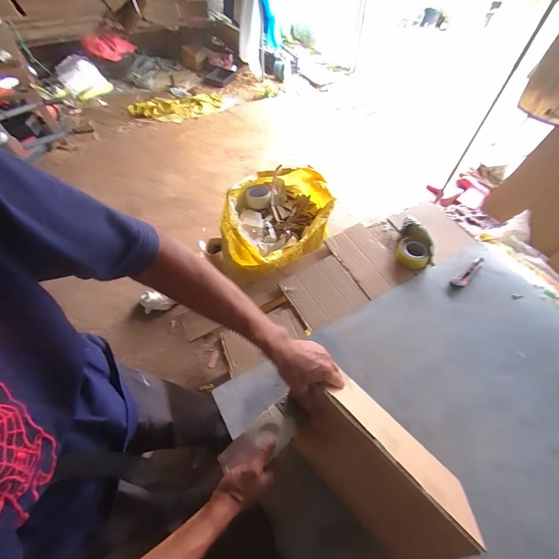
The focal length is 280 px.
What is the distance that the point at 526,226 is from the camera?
5.736 ft

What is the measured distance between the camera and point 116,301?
1632 mm

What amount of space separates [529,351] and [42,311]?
3.183 ft

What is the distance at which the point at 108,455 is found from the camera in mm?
416

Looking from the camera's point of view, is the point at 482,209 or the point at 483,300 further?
the point at 482,209

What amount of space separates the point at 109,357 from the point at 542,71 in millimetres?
1712

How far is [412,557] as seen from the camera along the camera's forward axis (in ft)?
1.335

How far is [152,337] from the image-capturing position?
5.031ft

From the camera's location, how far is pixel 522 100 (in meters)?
1.168

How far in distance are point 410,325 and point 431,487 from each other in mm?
372

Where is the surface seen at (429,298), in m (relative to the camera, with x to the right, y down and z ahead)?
(0.425, 0.056, 0.761)

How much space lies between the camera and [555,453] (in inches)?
21.84

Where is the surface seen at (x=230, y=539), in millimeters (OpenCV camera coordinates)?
(-195, 1053, 1084)

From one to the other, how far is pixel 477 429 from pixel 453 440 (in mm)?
63

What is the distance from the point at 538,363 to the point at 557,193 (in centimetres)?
154.1

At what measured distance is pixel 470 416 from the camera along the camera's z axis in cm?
59.7

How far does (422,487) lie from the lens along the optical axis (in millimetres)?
385

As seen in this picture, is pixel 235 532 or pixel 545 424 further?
pixel 235 532

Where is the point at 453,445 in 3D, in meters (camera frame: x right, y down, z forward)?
(0.384, 0.365, 0.572)

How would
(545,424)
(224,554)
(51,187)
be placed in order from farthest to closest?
(224,554) → (545,424) → (51,187)

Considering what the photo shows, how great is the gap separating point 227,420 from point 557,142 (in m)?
2.107

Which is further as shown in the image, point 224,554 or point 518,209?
point 518,209

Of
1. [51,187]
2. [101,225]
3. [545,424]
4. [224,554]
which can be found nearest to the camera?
[51,187]
